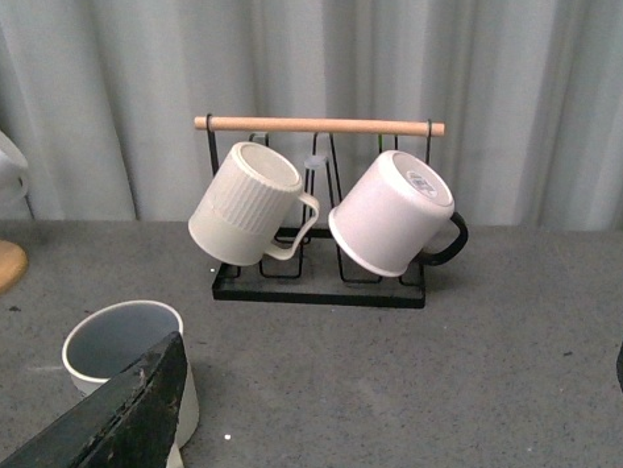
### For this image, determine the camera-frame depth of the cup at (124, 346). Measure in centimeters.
42.7 centimeters.

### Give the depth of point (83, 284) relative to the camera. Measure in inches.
23.8 inches.

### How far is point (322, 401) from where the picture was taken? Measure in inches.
17.6 inches.

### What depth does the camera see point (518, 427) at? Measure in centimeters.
41.2 centimeters.

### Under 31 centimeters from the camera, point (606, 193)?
No.

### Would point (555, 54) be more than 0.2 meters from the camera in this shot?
Yes.

